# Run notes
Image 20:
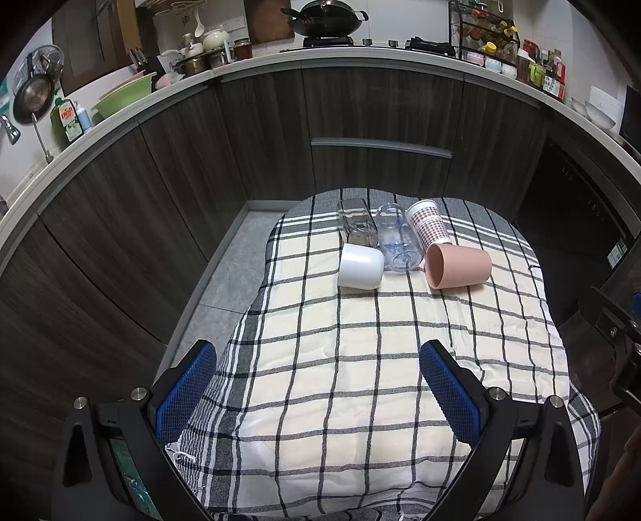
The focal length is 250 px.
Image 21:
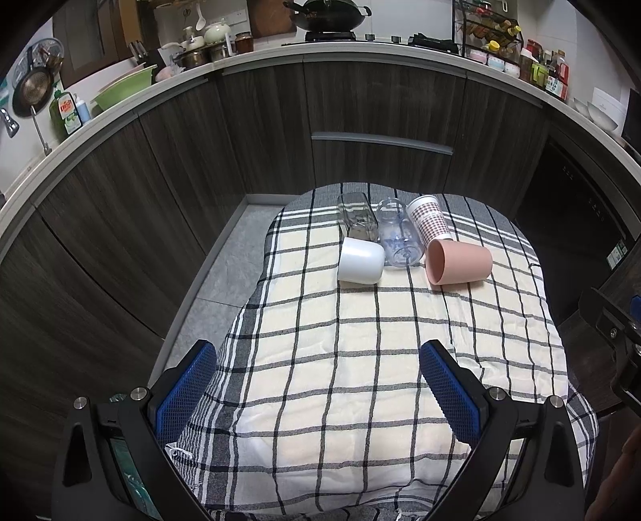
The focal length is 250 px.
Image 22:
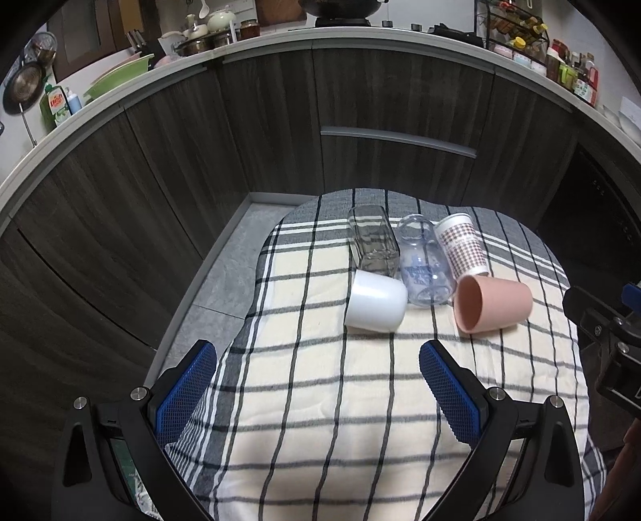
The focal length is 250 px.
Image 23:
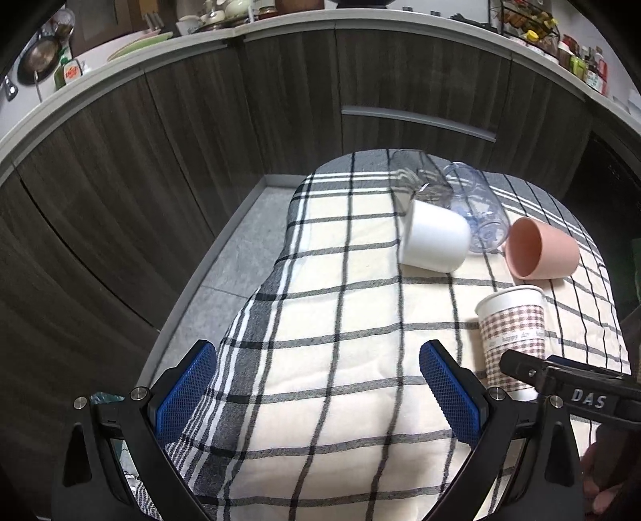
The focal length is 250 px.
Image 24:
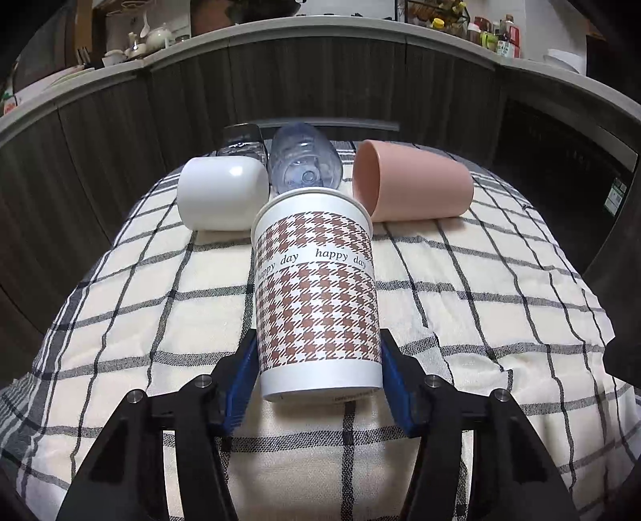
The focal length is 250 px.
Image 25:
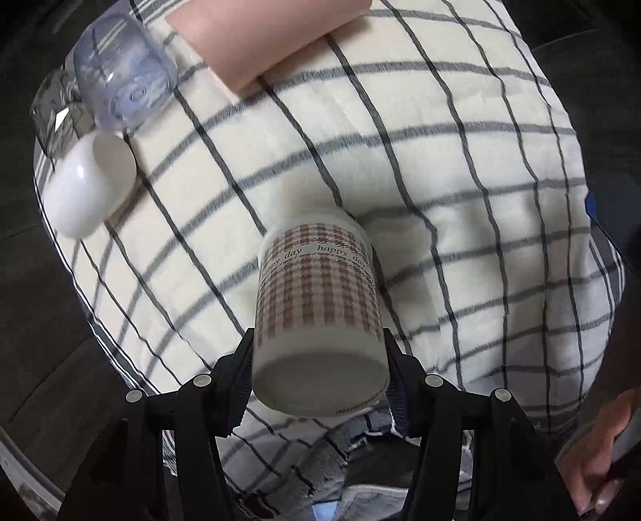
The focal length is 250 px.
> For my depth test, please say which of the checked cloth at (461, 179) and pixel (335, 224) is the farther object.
checked cloth at (461, 179)
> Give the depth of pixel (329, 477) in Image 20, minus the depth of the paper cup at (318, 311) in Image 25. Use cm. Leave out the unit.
13.7
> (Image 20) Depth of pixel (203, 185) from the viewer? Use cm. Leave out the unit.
87.2
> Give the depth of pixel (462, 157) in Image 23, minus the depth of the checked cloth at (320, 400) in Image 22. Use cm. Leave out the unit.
48.9
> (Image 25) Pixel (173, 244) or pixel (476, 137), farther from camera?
pixel (173, 244)
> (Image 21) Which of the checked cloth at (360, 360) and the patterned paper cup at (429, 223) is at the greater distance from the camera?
patterned paper cup
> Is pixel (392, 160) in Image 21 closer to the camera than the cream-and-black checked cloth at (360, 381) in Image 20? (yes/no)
No.
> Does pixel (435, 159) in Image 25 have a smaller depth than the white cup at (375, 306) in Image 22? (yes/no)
Yes.
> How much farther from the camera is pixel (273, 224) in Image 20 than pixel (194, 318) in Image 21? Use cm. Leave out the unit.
33.8
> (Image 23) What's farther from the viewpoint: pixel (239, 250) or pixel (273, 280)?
pixel (239, 250)
